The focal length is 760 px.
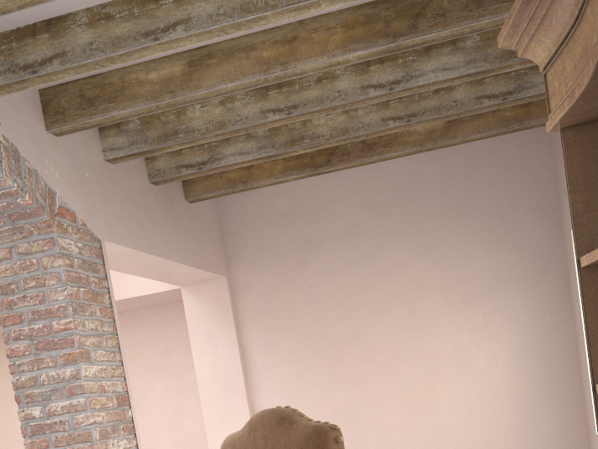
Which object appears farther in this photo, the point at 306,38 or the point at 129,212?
the point at 129,212

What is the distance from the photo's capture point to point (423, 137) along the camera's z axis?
5.23 meters

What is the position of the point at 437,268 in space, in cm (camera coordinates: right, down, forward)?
(101, 31, 570)

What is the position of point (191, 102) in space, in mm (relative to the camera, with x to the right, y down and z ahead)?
(-502, -544, 3994)

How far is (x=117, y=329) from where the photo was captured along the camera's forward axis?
4.21m

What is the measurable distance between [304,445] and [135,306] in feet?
17.6

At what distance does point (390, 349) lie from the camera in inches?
224

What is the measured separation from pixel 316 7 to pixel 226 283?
3.09 m

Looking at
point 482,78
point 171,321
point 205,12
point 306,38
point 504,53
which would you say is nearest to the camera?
point 205,12

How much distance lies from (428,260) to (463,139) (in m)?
0.97

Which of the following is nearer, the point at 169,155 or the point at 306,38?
the point at 306,38

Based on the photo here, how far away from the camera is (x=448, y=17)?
11.9 feet

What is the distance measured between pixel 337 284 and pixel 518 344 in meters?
1.43

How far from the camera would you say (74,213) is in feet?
13.6

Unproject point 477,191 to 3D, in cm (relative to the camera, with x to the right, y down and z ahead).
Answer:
(129, -24, 572)

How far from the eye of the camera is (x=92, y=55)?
3447mm

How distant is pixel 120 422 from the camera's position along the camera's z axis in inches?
157

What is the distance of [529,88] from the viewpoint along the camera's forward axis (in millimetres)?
4562

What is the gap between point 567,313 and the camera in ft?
17.7

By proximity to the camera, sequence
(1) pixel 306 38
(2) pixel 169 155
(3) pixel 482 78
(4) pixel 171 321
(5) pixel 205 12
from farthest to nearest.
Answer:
1. (4) pixel 171 321
2. (2) pixel 169 155
3. (3) pixel 482 78
4. (1) pixel 306 38
5. (5) pixel 205 12

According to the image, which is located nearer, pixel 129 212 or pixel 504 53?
pixel 504 53

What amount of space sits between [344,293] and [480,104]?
1.83m

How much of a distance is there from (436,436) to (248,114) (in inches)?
105
